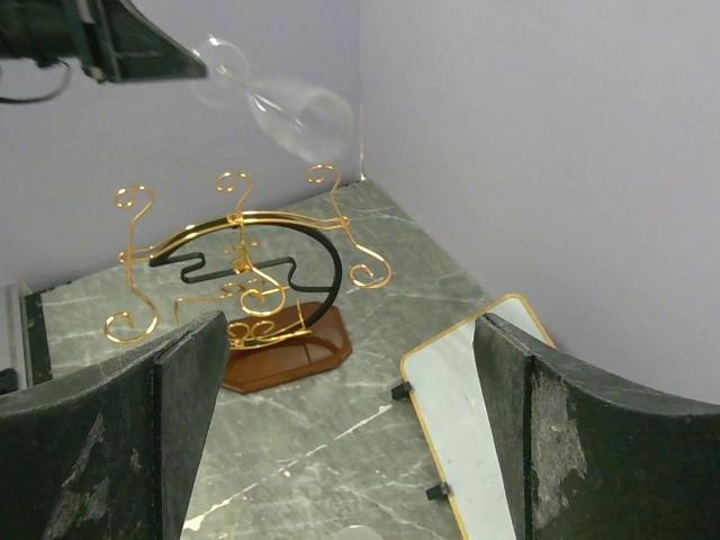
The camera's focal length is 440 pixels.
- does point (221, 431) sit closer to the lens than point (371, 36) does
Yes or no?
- yes
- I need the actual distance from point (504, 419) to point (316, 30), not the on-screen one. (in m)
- ~0.828 meters
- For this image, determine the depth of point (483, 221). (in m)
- ~0.753 meters
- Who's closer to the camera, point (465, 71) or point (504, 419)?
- point (504, 419)
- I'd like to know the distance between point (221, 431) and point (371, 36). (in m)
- ~0.722 meters
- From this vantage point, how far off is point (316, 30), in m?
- ~0.791 meters
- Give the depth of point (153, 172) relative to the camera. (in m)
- ~0.797 meters
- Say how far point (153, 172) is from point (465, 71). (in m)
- ~0.565 meters
